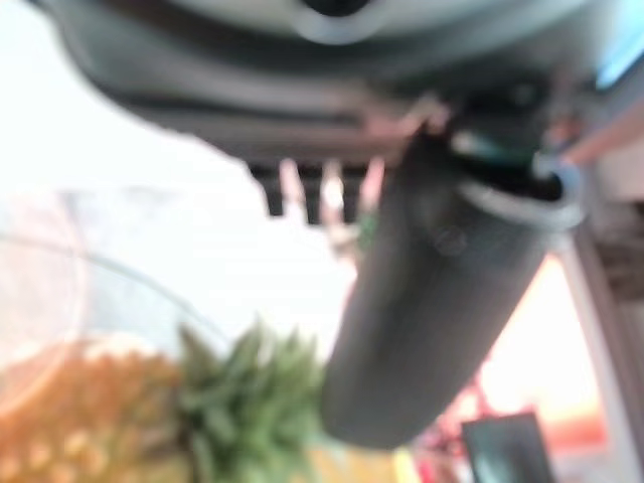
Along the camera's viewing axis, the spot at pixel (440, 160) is 0.055 m out.
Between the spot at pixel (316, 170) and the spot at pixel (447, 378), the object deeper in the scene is the spot at pixel (316, 170).
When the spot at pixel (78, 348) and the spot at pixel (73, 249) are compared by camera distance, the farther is the spot at pixel (73, 249).
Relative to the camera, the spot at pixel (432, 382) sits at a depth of 0.071 m.
